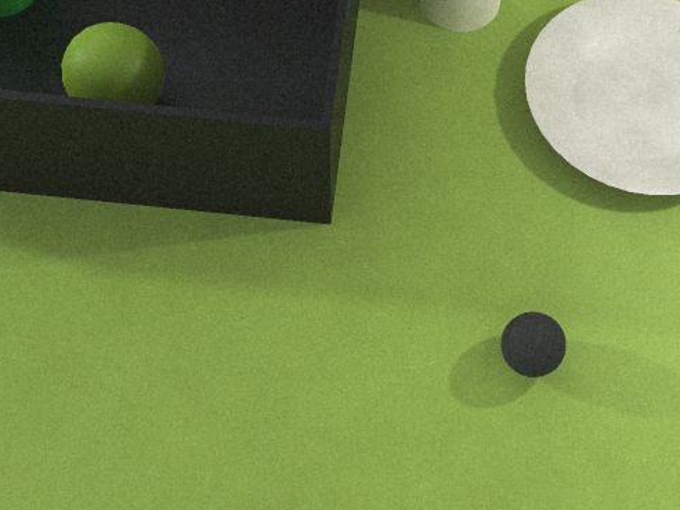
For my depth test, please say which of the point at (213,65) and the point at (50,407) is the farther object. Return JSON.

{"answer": "point at (213,65)"}

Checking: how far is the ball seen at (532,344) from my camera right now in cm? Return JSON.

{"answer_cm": 61.8}

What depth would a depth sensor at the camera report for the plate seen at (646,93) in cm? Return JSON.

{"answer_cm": 73.2}

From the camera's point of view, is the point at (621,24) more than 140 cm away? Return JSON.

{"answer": false}

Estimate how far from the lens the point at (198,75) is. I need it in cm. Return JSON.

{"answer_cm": 73.7}

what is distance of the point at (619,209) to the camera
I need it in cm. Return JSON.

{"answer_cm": 69.8}

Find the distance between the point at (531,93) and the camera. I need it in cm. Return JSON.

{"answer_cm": 71.3}

